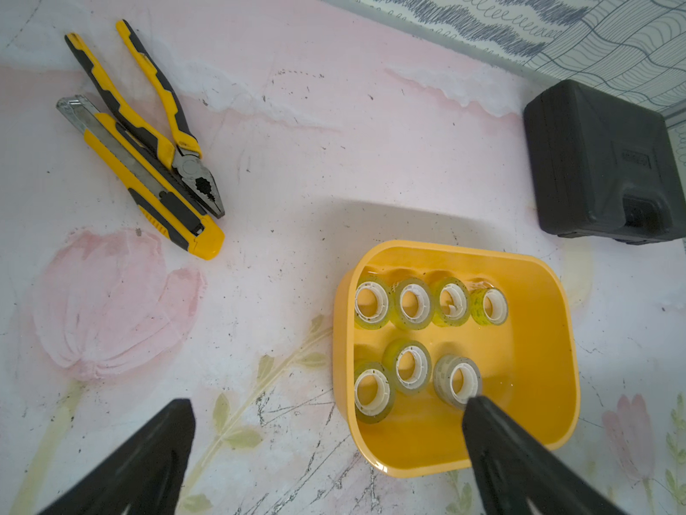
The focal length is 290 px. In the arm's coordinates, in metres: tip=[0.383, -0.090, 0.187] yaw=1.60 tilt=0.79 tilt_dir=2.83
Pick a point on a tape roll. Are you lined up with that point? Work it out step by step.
Tape roll: at (452, 363)
Where the gripper would land if lowered straight down: (266, 364)
Offset right in the image ≈ 0.185 m
Offset up in the image ≈ -0.003 m
Image right, in the arm's axes = (cos(yaw), sin(yaw)) = (cos(1.60), sin(1.60)) = (-0.029, 1.000)
Image up, in the arm's axes = (-sin(yaw), cos(yaw)) = (-1.000, -0.029)
Move = offset right · image right + offset up · image up = 0.185 · (-0.029, 1.000) + (-0.003) · (-1.000, -0.029) = (-0.002, 0.185) m
New position = tip + move = (0.383, -0.090) + (-0.002, 0.185) = (0.381, 0.095) m
Distance to move = √((-0.002)² + 0.185²) = 0.185 m
Lined up (within 0.02 m)? 0.185 ≥ 0.02, so no
